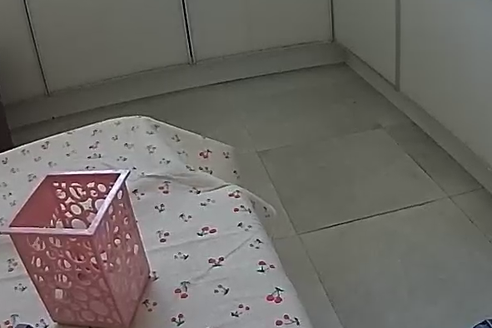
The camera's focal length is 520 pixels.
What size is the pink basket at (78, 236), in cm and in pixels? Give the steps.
Actual size ≈ 12.2 cm
Edges: (62, 172), (91, 327)
Apparent size = √((91 − 62)² + (327 − 172)²) = 158 px
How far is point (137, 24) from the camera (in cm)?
126.0
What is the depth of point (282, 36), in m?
1.38
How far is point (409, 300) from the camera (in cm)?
71.0
